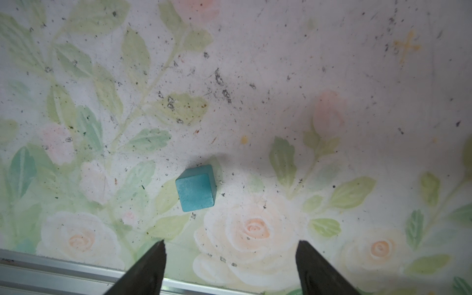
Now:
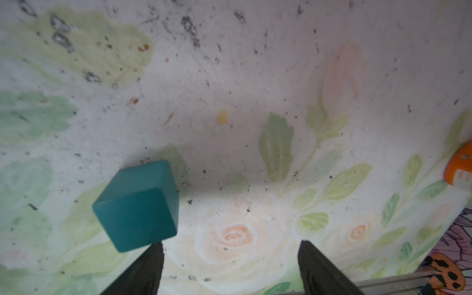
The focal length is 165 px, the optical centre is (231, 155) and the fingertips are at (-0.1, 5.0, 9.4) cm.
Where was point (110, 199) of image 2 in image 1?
[184, 178]
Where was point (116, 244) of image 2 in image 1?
[182, 205]
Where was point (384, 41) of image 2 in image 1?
[357, 86]
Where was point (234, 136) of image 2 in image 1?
[252, 151]
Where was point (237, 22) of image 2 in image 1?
[251, 88]
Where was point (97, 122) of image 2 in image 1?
[179, 142]
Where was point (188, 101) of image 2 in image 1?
[224, 131]
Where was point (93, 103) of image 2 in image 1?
[178, 133]
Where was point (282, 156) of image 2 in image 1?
[287, 166]
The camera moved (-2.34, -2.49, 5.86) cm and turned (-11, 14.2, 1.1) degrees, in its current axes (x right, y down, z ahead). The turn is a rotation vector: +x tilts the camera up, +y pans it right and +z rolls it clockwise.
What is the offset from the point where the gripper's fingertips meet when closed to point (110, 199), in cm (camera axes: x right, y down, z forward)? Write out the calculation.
Same point in image 1: (184, 178)
Lens distortion: small
With the camera's turn undone = (184, 178) rotated by (11, -14.2, -1.1) degrees = (136, 148)
Parallax in y = 148 - 199 = -51 px
Pixels from centre = 148 - 155 = -7 px
Depth = (focal length * move down - pixels from centre * move ahead) / parallax = (165 * (-2.49) - (-7) * 5.86) / (-51) = (-410.85 - (-41.02)) / (-51) = -369.83 / (-51) = 7.3 cm
Right of the camera = (x - centre x) * depth / focal length = (110 - 231) * 7.3 / 165 = -5.4 cm
Down from the camera = (y - centre y) * depth / focal length = (199 - 155) * 7.3 / 165 = 1.9 cm
From the fingertips = (right, down, depth) - fingertips = (-5.4, 1.9, 7.3) - (-0.1, 5.0, 9.4) = (-5.3, -3.1, -2.1) cm
Between the fingers? no
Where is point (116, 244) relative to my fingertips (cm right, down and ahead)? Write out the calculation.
Same point in image 1: (182, 205)
Lens distortion: small
With the camera's turn undone = (182, 205) rotated by (11, -14.2, -1.1) degrees = (137, 177)
Parallax in y = 177 - 244 = -67 px
Pixels from centre = 177 - 155 = 22 px
Depth = (focal length * move down - pixels from centre * move ahead) / parallax = (165 * (-2.49) - 22 * 5.86) / (-67) = (-410.85 - 128.92) / (-67) = -539.77 / (-67) = 8.1 cm
Right of the camera ≈ -5.6 cm
Down from the camera ≈ 4.0 cm
From the fingertips = (right, down, depth) - fingertips = (-5.6, 4.0, 8.1) - (-0.1, 5.0, 9.4) = (-5.5, -1.0, -1.3) cm
Between the fingers? no
